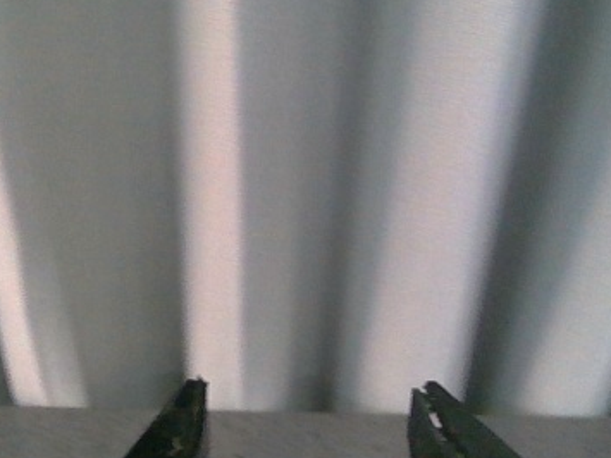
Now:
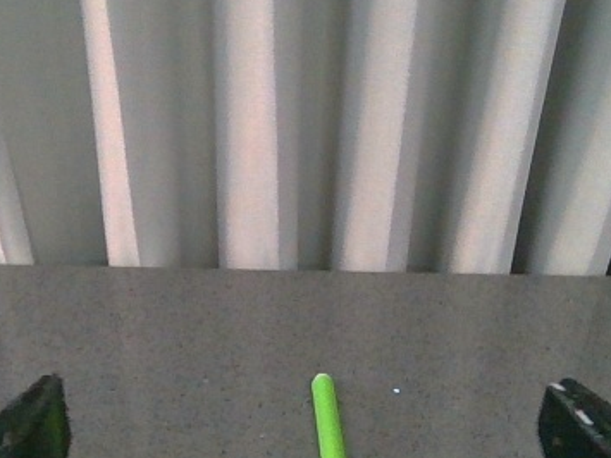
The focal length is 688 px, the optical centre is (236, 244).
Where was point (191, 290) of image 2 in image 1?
out of view
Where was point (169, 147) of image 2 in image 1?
[292, 255]
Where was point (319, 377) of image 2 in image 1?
out of view
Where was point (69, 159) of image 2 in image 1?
[143, 267]
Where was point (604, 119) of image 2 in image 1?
out of view
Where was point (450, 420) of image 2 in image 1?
out of view
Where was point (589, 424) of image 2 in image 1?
on the gripper
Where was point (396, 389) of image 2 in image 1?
out of view
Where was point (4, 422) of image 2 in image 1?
on the gripper
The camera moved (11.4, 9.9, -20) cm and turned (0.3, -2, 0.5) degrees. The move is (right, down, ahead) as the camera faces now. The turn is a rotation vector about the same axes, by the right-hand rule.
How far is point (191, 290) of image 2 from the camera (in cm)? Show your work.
In image 1: out of view, so can't triangulate
Depth ≈ 63.9 cm
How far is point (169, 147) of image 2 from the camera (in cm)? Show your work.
In image 1: (292, 255)
Lens distortion: small
Without the rotation = (292, 255) rotated by (-0.3, 2, -0.5) degrees = (316, 258)
Disparity in x = 316 - 169 = 147 px
Pixels from centre = 316 - 236 = 80 px
Depth = (focal length * move right - pixels from centre * move ahead) / disparity = (688 * 11.4 - 80 * (-20)) / 147 = (7843.2 - (-1600)) / 147 = 9443.2 / 147 = 64.2 cm
